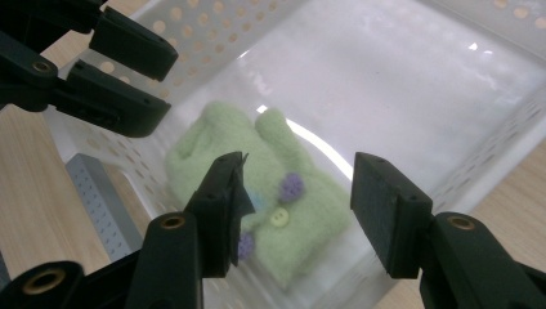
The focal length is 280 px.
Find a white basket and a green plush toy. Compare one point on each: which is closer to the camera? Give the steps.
White basket: at (408, 77), depth ~ 21.8 cm
Green plush toy: at (300, 201), depth ~ 16.3 cm
Depths: 16.3 < 21.8
Closer to the camera: green plush toy
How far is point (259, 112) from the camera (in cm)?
23.5
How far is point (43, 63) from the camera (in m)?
0.105
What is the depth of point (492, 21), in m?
0.207
